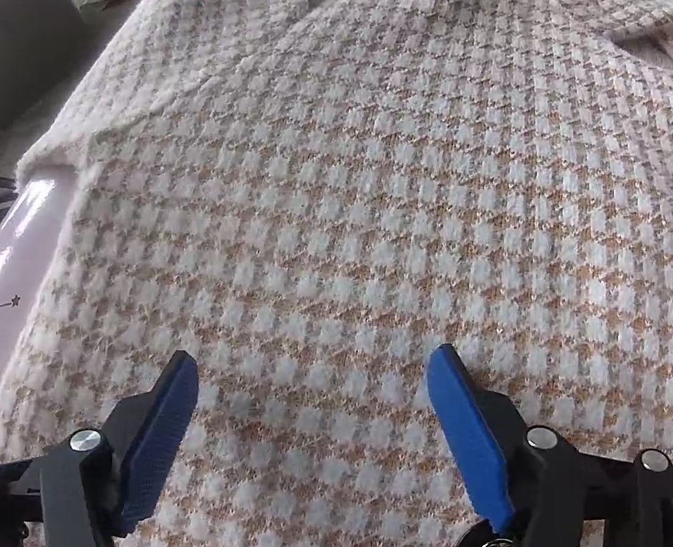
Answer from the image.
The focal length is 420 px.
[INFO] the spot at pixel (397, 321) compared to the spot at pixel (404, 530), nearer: The spot at pixel (404, 530).
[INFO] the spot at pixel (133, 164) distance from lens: 155 mm.
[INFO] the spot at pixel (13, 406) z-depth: 118 mm.
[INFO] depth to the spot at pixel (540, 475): 66 mm.
